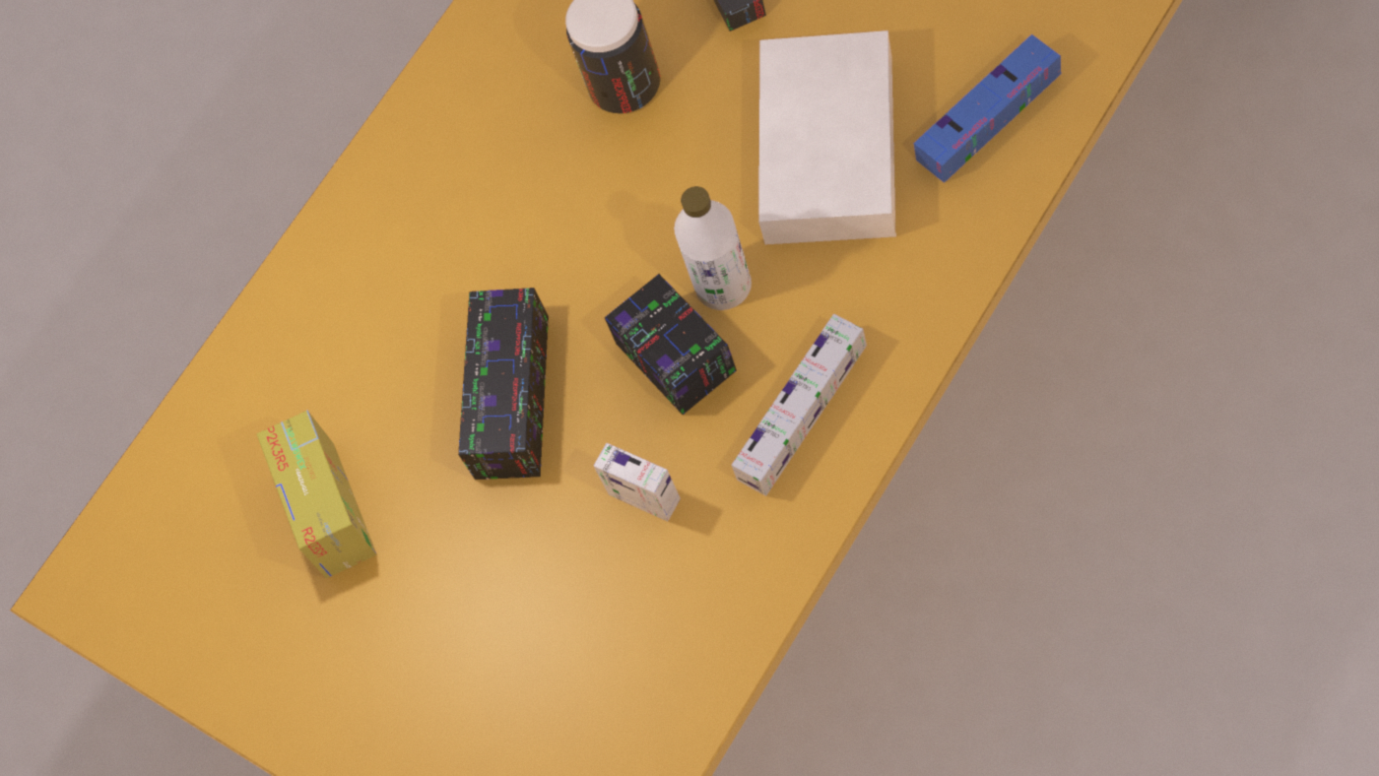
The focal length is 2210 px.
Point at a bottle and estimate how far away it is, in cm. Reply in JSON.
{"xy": [711, 250], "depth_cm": 231.1}
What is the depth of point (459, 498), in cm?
239.1
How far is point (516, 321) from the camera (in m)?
2.387
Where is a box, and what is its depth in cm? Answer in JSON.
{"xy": [503, 384], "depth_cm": 235.8}
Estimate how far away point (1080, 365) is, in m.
3.007
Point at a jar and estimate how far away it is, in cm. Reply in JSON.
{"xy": [613, 53], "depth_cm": 244.7}
